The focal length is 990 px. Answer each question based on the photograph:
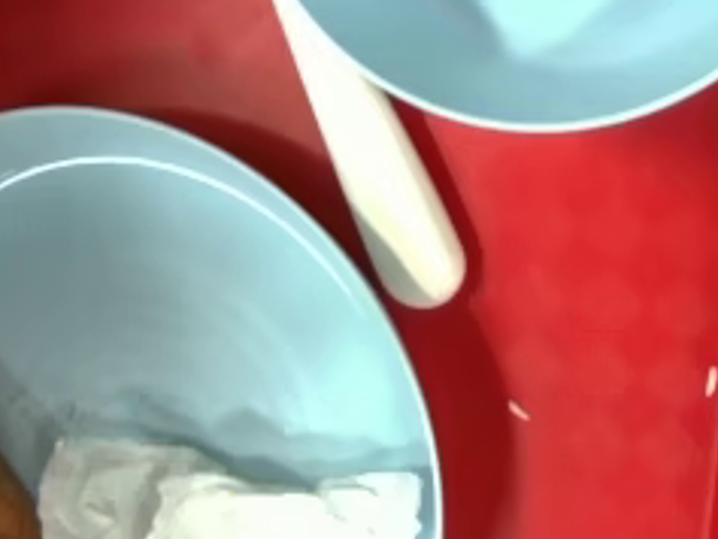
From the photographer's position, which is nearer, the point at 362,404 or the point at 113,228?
the point at 362,404

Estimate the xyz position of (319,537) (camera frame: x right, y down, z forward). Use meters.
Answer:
(-0.009, 0.067, 0.254)

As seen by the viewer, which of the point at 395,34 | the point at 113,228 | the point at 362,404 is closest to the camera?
the point at 395,34

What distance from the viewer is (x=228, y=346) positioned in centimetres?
26.6

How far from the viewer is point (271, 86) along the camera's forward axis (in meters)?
0.250

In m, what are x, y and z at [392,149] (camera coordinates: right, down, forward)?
(0.009, -0.028, 0.232)

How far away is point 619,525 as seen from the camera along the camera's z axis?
0.772ft

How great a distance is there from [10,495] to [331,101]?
141 mm

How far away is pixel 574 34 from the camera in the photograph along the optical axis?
0.709 feet

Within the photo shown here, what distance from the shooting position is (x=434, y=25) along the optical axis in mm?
216

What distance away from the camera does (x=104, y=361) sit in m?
0.283

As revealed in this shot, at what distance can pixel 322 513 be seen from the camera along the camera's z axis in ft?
0.832

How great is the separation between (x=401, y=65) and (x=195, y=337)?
4.16 inches

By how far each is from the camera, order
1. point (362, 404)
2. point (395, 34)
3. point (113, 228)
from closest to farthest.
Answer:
point (395, 34)
point (362, 404)
point (113, 228)

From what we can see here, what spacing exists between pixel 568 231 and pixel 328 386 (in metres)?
0.073

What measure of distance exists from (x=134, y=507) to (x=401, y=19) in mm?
145

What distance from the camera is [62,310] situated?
0.285m

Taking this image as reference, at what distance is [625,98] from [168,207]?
0.129 m

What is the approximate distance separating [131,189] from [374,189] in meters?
0.069

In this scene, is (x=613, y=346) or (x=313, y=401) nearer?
(x=613, y=346)

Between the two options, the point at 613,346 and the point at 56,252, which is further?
the point at 56,252

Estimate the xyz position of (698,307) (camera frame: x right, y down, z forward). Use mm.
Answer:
(78, 9, 218)

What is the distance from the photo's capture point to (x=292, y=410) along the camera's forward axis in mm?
262
